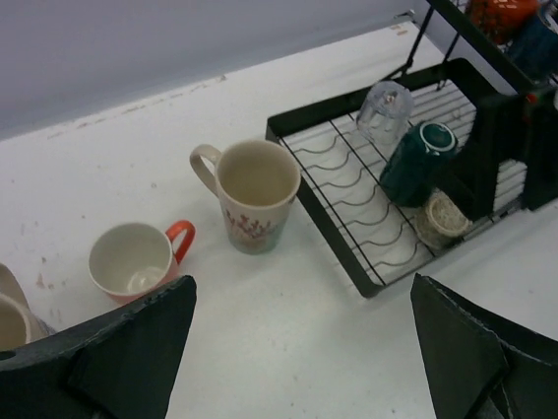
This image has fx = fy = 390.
Q1. In pixel coordinates where y counts downward from the top row, which of the orange-red cup at (134,260) or the cream mug at (254,181) has the smaller y value?
A1. The cream mug.

Q2. A gripper sweeps horizontally across the image from the left edge to the right edge. Which does it pass first, the cream mug at (254,181) or the orange-red cup at (134,260)?
A2. The orange-red cup.

Q3. A scan reads the image's pixels row by row starting from the top. Which does it reach first, the cream mug at (254,181) or the orange-red cup at (134,260)?
A3. The cream mug.

Q4. Explaining to a person looking back at the camera: is the orange-red cup at (134,260) on their right or left relative to the cream mug at (254,181)?
A4. Right.

